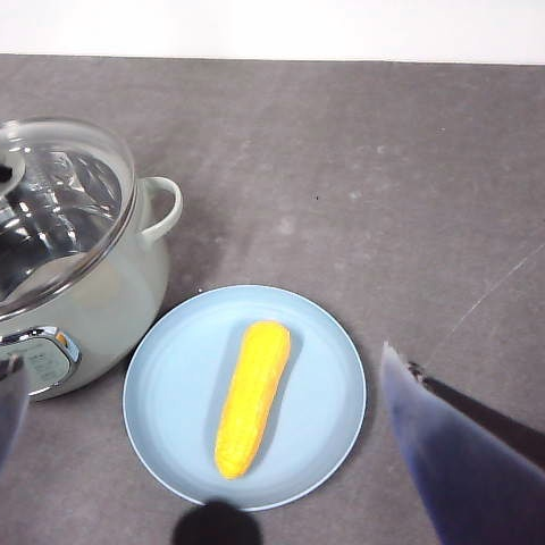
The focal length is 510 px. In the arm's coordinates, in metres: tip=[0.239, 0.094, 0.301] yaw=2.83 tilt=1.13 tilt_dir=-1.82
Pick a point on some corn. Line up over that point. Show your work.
Corn: pixel (253, 396)
Where the gripper would land: below the picture
Error right in the picture: about 0.005 m
Error up in the picture: about 0.129 m
Picture right, in the arm's axes = (cos(yaw), sin(yaw)) = (cos(2.83), sin(2.83)) = (-0.952, 0.307)
Picture up, in the arm's axes = (-sin(yaw), cos(yaw)) = (-0.307, -0.952)
Move = error right * picture right + error up * picture up = 0.005 * (-0.952, 0.307) + 0.129 * (-0.307, -0.952) = (-0.044, -0.121) m
Target = tip + move = (0.239, 0.094) + (-0.044, -0.121) = (0.195, -0.027) m
Length of the move = sqrt((-0.044)^2 + (-0.121)^2) = 0.129 m
Lined up before the move (within 0.02 m)? 0.129 >= 0.02, so no
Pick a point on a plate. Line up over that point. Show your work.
Plate: pixel (176, 420)
Where the gripper would land: below the picture
Error right in the picture: about -0.062 m
Error up in the picture: about 0.130 m
Picture right, in the arm's axes = (cos(yaw), sin(yaw)) = (cos(2.83), sin(2.83)) = (-0.952, 0.307)
Picture up, in the arm's axes = (-sin(yaw), cos(yaw)) = (-0.307, -0.952)
Move = error right * picture right + error up * picture up = -0.062 * (-0.952, 0.307) + 0.130 * (-0.307, -0.952) = (0.019, -0.143) m
Target = tip + move = (0.239, 0.094) + (0.019, -0.143) = (0.258, -0.049) m
Length of the move = sqrt(0.019^2 + (-0.143)^2) = 0.144 m
Lined up before the move (within 0.02 m)? 0.144 >= 0.02, so no
